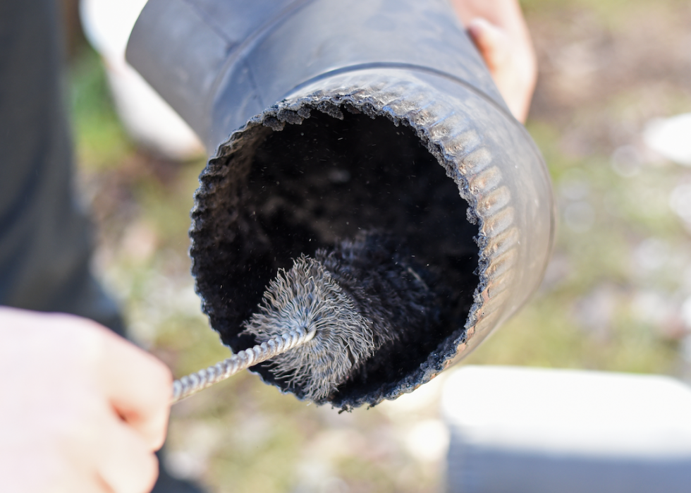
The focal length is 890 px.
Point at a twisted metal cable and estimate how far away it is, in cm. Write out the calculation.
Pixel: (239, 363)
Opposite edges: (173, 393), (314, 331)
Size in pixels = √((314 - 173)² + (393 - 331)²) = 154 px
True size ≈ 7.5 cm
Depth = focal length · true size / size in pixels = 890 · 7.5 / 154 = 43.3 cm
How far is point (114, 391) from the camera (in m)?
0.431
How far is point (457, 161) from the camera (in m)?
0.388
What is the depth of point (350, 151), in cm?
48.8
